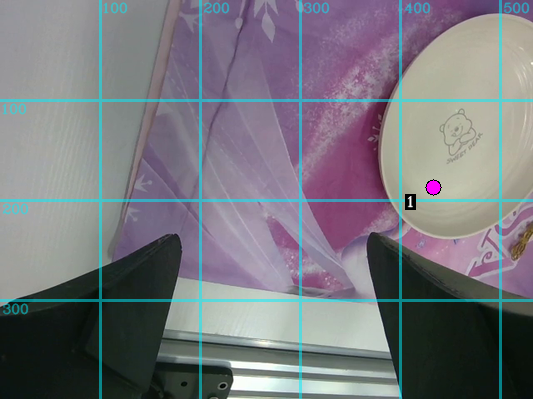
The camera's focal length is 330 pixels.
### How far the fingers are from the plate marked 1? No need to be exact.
approximately 9 inches

